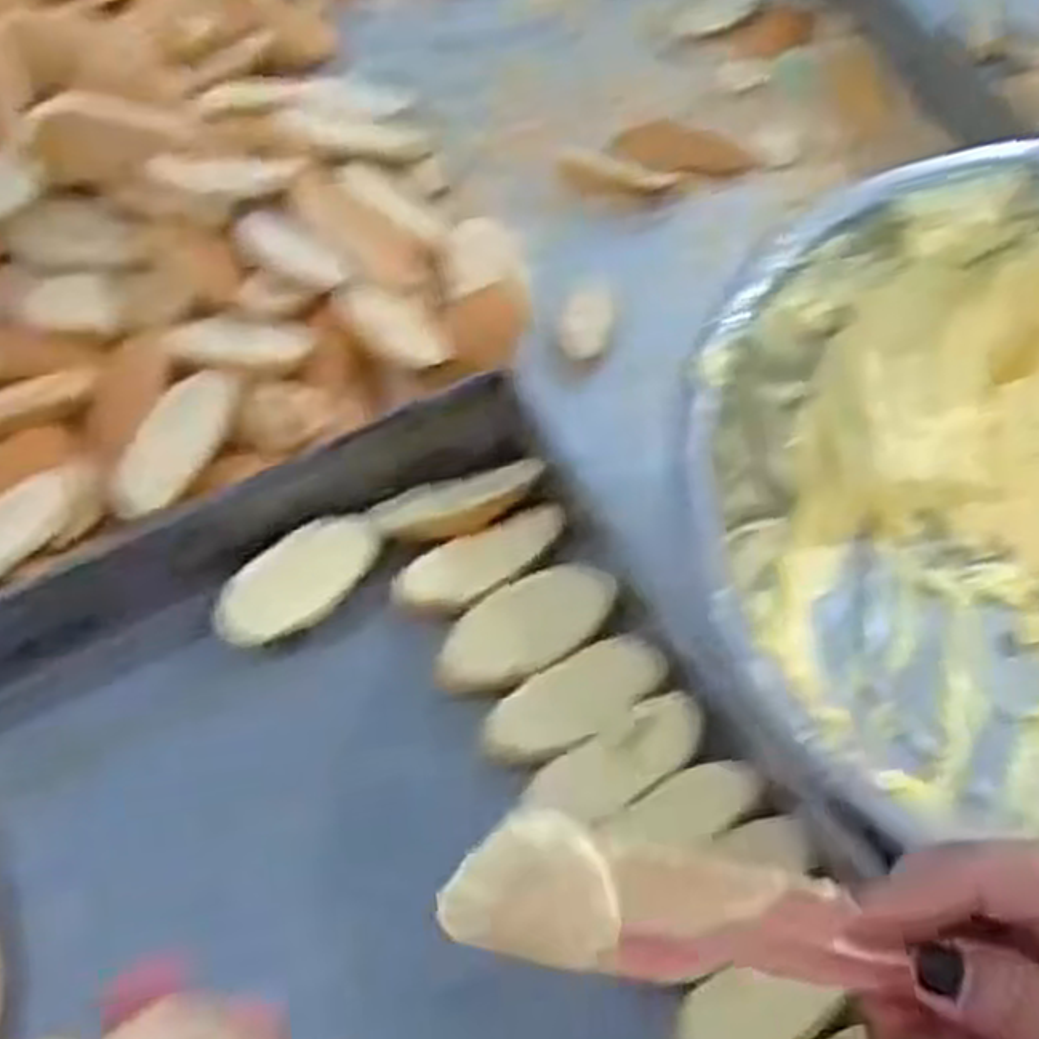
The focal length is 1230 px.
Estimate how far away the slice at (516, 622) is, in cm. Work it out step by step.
Edge pixels: (437, 679), (615, 579)
True size ≈ 9.6 cm
Apparent size = √((615 − 437)² + (679 − 579)²) = 204 px
Distance = focal length × true size ÷ apparent size = 1230 × 9.6 ÷ 204 = 57.9 cm
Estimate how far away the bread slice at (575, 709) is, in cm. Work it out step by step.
Edge pixels: (485, 750), (661, 653)
True size ≈ 9.2 cm
Apparent size = √((661 − 485)² + (750 − 653)²) = 201 px
Distance = focal length × true size ÷ apparent size = 1230 × 9.2 ÷ 201 = 56.3 cm
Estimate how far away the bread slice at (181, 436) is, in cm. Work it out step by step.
Edge pixels: (226, 374), (121, 518)
True size ≈ 9.0 cm
Apparent size = √((226 − 121)² + (518 − 374)²) = 178 px
Distance = focal length × true size ÷ apparent size = 1230 × 9.0 ÷ 178 = 62.2 cm
